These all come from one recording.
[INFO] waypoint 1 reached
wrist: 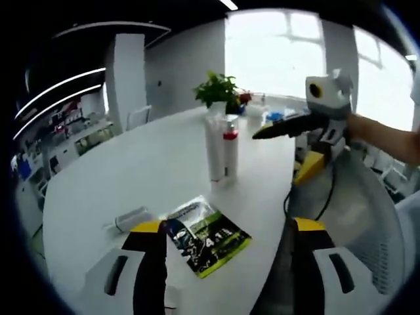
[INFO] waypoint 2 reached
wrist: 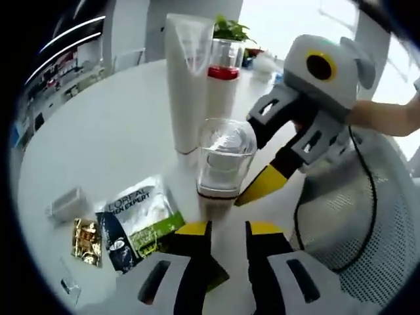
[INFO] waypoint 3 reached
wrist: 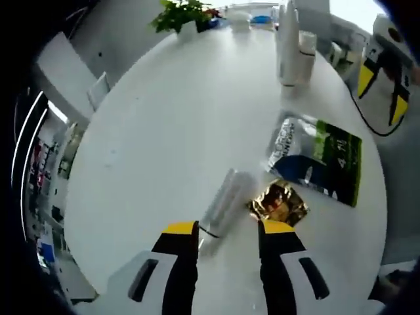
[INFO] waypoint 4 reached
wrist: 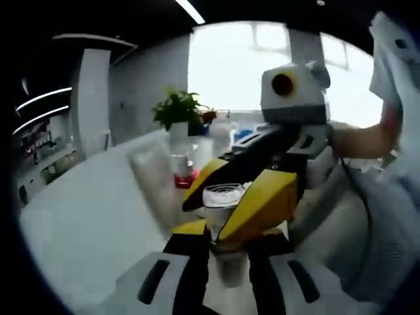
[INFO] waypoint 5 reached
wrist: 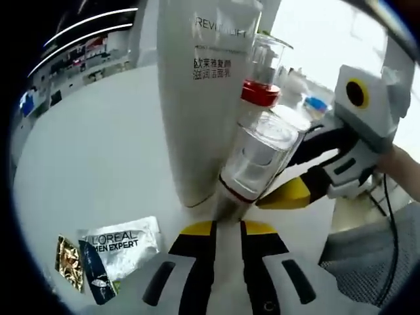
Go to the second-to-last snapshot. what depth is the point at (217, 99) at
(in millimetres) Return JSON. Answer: {"estimate_mm": 2232}
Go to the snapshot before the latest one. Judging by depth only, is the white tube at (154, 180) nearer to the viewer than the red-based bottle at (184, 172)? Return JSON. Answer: {"estimate": true}
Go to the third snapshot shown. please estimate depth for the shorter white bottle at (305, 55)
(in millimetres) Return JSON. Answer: {"estimate_mm": 153}
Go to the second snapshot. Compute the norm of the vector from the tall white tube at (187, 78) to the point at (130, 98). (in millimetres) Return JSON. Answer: {"estimate_mm": 359}
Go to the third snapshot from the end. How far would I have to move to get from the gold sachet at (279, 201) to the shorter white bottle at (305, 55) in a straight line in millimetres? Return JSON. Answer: {"estimate_mm": 239}
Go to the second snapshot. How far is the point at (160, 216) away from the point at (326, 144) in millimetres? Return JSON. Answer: {"estimate_mm": 184}
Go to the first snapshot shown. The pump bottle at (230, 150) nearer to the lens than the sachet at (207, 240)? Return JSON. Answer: {"estimate": false}
